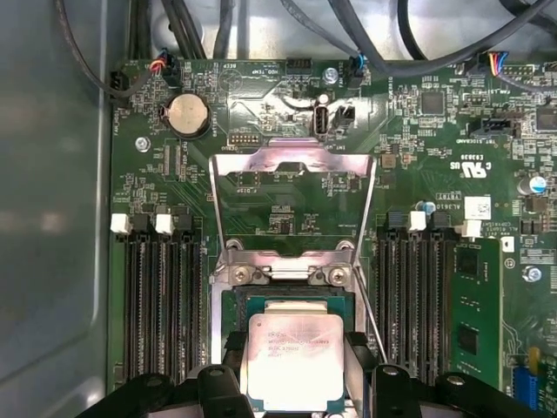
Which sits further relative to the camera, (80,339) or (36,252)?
(80,339)

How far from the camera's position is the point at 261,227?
0.564 ft

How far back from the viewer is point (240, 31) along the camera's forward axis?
7.50 inches

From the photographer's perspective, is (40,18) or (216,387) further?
(40,18)

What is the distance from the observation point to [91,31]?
159 millimetres

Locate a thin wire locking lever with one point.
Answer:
(366, 306)

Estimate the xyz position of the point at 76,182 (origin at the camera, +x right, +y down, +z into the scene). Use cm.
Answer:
(-8.7, -1.3, 14.9)

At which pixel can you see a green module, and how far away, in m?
(477,308), 0.147 m

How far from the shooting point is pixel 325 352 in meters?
0.15

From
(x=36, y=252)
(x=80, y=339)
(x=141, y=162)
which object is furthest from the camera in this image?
(x=141, y=162)

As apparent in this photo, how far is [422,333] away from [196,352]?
111mm

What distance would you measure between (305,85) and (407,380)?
0.451 feet

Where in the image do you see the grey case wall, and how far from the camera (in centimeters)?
(52, 217), 13.4 centimeters

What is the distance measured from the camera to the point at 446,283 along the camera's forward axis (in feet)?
0.54

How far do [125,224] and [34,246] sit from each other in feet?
0.12

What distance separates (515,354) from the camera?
0.553 ft

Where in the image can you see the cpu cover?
(292,153)

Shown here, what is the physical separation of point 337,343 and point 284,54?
0.15 metres

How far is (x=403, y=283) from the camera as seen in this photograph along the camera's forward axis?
168mm

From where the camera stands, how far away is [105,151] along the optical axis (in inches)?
6.72

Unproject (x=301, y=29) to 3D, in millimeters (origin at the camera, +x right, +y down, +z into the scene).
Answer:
(14, -101, 189)
